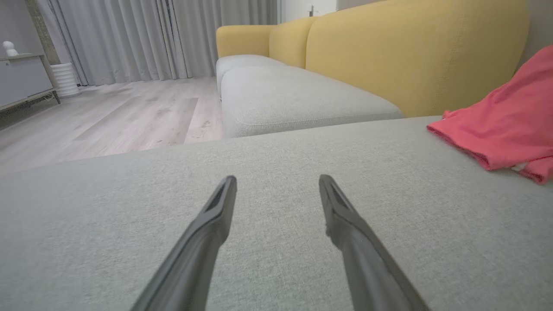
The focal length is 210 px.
Operator: Check whether the distance from the camera to the floor at (107, 116) is below 78 centimetres.
A: No
B: Yes
Robot: A
Operator: what depth is the yellow backrest at (410, 55) at
A: 66.2 centimetres
B: 35.2 centimetres
Robot: A
Operator: I need to know which is nearer the camera, the spot at (268, 113) or the spot at (126, 136).
A: the spot at (126, 136)
B: the spot at (268, 113)
Robot: B
Operator: Depth to the spot at (57, 237), please.
A: 18.2 centimetres
B: 30.2 centimetres
Robot: A
Operator: Give the depth of the spot at (49, 240) relative to the camera.
A: 17.9 centimetres
B: 79.3 centimetres
C: 37.7 centimetres
Robot: A
Operator: What's the depth of the spot at (79, 83) in this frame?
A: 295.4 centimetres
B: 575.6 centimetres
Robot: A
Operator: Is the spot at (201, 32) nearer the camera than the spot at (285, 157) is?
A: Yes
B: No
Robot: B
